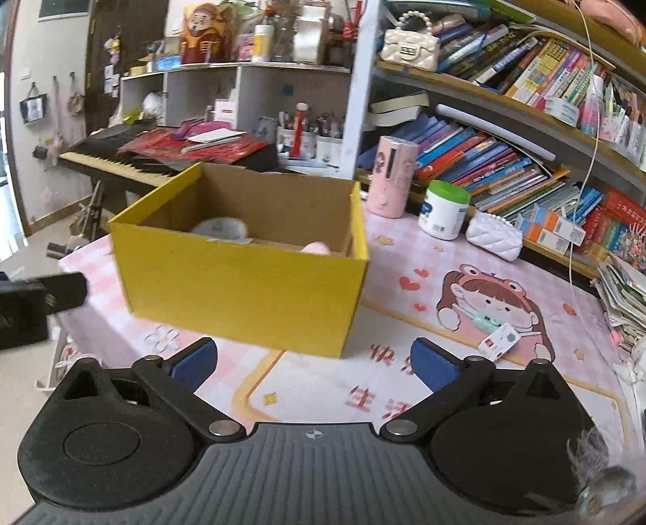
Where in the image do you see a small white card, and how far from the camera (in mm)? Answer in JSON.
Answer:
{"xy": [499, 341], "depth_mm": 311}

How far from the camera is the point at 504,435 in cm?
4.7

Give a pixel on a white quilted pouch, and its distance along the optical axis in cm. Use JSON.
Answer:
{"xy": [495, 236], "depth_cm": 52.8}

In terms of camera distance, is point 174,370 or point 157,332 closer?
point 174,370

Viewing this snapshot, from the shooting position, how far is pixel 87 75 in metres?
1.527

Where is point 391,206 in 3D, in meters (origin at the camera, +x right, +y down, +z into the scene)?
(0.165, -0.130, 0.607)

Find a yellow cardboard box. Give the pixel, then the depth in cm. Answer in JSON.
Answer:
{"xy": [246, 291], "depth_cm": 25.8}

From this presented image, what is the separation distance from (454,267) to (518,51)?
544mm

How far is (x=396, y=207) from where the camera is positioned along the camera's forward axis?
610 millimetres

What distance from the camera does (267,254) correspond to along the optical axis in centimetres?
23.5

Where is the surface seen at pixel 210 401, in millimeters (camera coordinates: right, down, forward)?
(-89, 117, 237)

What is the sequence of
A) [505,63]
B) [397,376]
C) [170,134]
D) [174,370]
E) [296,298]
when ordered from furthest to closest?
[170,134], [505,63], [397,376], [296,298], [174,370]

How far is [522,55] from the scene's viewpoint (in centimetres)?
43.1

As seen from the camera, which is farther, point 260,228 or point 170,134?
point 170,134

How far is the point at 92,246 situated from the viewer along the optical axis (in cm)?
40.0

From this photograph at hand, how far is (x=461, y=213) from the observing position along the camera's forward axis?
540 millimetres

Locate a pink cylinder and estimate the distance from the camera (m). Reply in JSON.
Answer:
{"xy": [394, 178], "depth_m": 0.574}

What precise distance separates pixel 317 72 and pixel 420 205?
61.7cm

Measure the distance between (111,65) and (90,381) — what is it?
7.587ft

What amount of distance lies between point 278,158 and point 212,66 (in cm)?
42.7

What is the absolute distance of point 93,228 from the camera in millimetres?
1151
